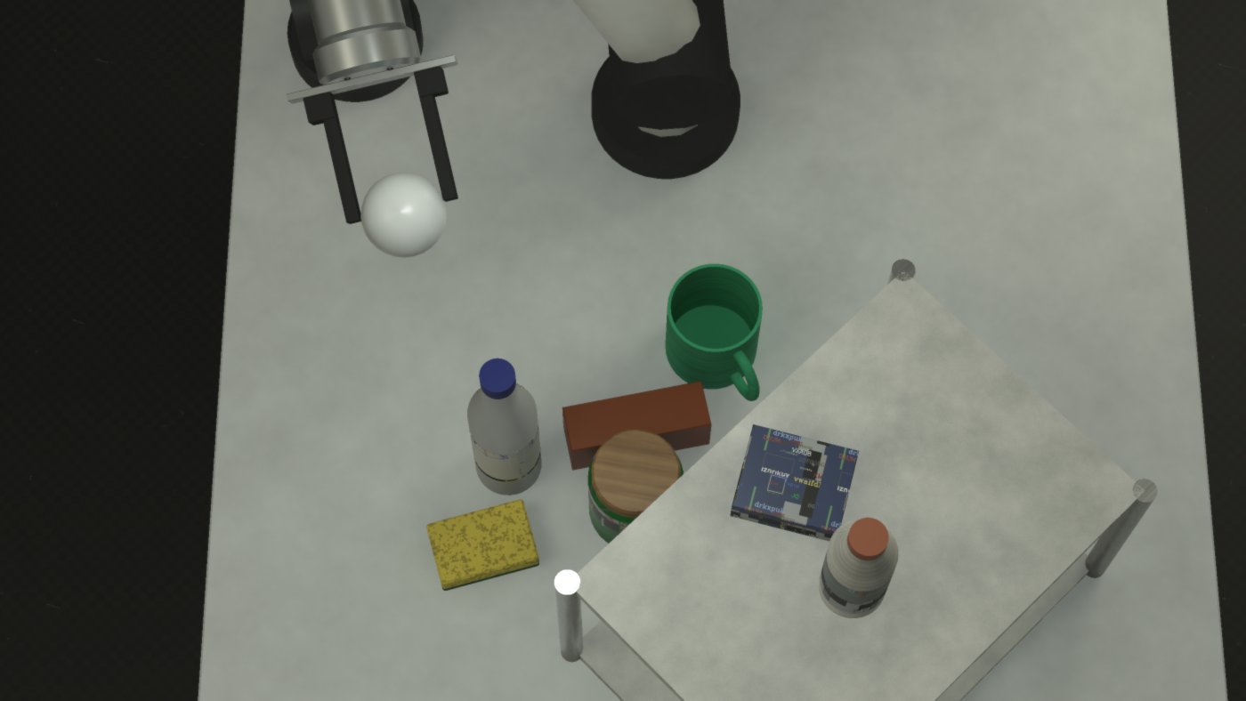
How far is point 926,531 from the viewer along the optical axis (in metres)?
1.957

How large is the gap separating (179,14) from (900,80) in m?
1.203

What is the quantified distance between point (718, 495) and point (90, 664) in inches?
46.40

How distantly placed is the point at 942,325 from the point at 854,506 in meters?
0.176

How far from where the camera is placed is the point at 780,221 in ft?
7.550

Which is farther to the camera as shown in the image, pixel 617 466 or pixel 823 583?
pixel 617 466

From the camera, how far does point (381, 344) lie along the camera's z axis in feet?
7.399

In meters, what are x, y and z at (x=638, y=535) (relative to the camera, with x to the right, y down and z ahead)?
(0.013, 0.149, 1.955)

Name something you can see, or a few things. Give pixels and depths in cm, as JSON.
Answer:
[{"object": "ball", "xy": [403, 214], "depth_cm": 187.2}, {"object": "bottle", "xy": [504, 431], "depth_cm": 205.9}]

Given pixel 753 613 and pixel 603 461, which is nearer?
pixel 753 613

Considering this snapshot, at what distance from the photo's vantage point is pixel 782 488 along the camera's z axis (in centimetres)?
194.1

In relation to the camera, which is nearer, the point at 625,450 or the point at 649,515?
the point at 649,515

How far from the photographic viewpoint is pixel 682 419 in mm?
2171

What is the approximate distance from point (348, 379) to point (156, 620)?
0.777m

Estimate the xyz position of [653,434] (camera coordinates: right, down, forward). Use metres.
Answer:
(0.027, 0.073, 2.108)

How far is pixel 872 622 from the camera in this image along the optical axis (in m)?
1.930

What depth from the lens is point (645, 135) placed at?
2.294 meters

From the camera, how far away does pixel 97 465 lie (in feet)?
9.726
